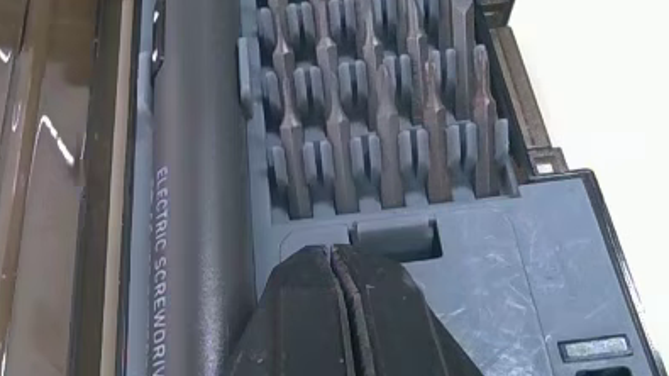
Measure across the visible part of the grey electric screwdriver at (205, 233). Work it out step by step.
Actual span ≈ 1.5 cm
Endpoints: (155, 232), (248, 235)
Apparent span = √((248 - 155)² + (235 - 232)²) = 93 px
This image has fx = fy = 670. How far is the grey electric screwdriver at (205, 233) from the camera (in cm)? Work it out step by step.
Distance from the camera = focal length × actual span / apparent span = 670 × 1.5 / 93 = 10.8 cm
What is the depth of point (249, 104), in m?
0.12
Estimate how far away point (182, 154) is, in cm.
10.9
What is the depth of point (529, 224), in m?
0.10
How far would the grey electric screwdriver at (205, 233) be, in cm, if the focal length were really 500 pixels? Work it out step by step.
Distance from the camera = focal length × actual span / apparent span = 500 × 1.5 / 93 = 8.1 cm
